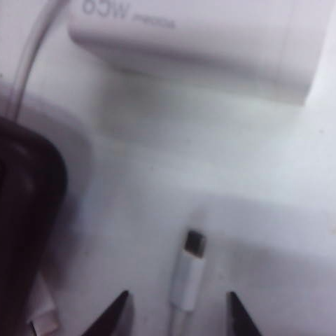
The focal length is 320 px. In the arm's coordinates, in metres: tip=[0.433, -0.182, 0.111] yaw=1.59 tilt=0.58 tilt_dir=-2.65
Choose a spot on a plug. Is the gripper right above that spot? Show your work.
Plug: at (204, 42)
Where the gripper would land: (195, 279)
Gap right in the picture ≈ 0.010 m
Gap up in the picture ≈ 0.070 m
Picture right, in the arm's axes = (cos(yaw), sin(yaw)) = (cos(1.59), sin(1.59)) = (-0.019, 1.000)
Picture up, in the arm's axes = (-sin(yaw), cos(yaw)) = (-1.000, -0.019)
Move = gap right · picture right + gap up · picture up = 0.010 · (-0.019, 1.000) + 0.070 · (-1.000, -0.019) = (-0.070, 0.009) m
Target = tip + move = (0.433, -0.182) + (-0.070, 0.009) = (0.363, -0.173) m
Distance to move = √((-0.070)² + 0.009²) = 0.071 m
Lined up (within 0.02 m)? 0.071 ≥ 0.02, so no
